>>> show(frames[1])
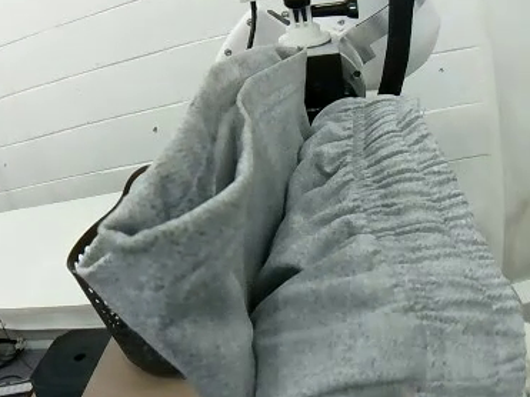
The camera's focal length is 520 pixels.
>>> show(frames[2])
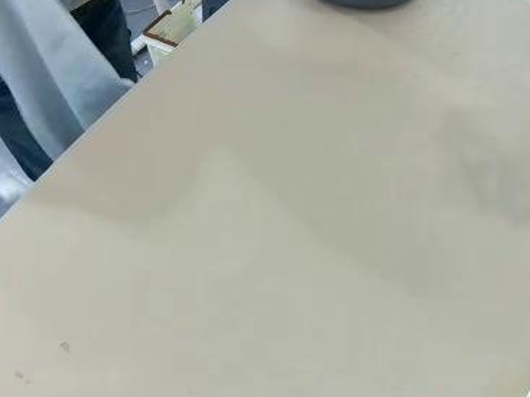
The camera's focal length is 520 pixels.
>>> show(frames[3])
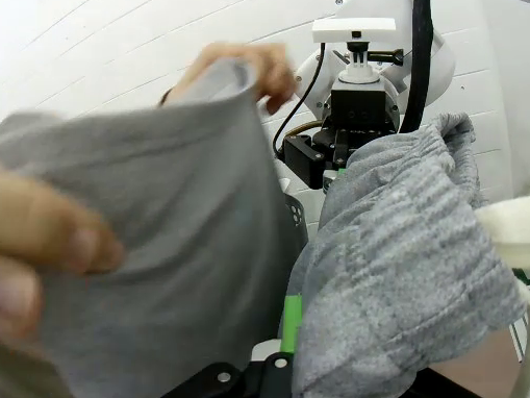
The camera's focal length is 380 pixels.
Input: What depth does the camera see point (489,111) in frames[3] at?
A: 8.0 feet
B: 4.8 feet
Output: B
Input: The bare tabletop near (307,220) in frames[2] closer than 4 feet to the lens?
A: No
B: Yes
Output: B
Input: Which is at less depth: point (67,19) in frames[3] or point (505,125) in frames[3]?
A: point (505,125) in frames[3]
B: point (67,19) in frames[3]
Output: A
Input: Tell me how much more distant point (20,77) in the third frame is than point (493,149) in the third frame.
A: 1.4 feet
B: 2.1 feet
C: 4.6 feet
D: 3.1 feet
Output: A
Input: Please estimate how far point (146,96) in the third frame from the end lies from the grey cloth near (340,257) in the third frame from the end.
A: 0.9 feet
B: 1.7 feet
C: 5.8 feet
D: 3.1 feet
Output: C
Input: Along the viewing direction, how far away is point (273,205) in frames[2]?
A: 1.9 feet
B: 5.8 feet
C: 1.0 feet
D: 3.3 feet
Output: A
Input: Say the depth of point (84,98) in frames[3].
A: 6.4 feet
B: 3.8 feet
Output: A
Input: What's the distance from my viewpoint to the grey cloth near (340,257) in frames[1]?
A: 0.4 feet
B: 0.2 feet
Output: A
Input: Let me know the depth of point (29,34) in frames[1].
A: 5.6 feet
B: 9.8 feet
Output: A
